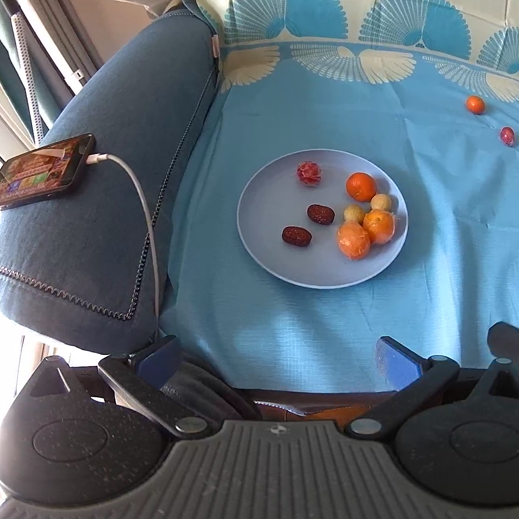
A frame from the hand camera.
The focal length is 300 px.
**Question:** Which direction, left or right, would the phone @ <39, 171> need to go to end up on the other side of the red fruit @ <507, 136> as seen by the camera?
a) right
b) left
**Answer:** a

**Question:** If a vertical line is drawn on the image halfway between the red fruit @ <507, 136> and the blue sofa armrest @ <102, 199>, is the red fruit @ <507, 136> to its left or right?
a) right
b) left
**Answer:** a

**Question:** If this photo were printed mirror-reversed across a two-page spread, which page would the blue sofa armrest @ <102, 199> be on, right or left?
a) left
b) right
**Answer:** b

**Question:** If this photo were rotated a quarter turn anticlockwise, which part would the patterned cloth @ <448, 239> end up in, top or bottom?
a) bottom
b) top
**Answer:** b

